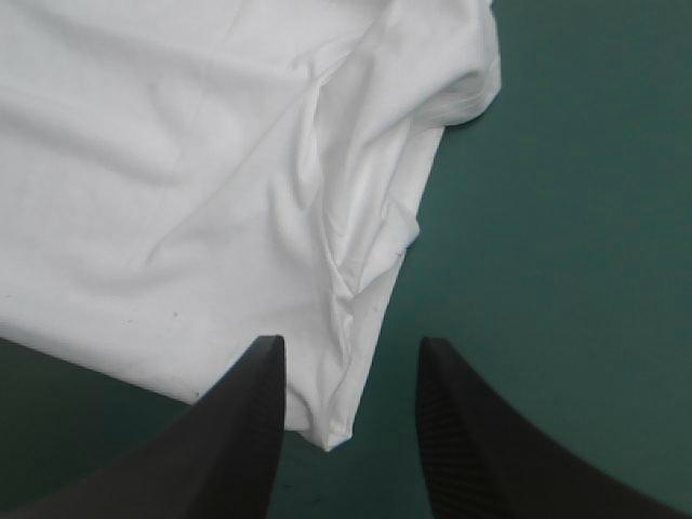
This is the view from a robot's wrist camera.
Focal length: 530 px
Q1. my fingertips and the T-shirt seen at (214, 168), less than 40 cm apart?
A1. Yes

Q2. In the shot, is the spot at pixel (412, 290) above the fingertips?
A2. Yes

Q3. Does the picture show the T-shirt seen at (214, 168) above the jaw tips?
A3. Yes

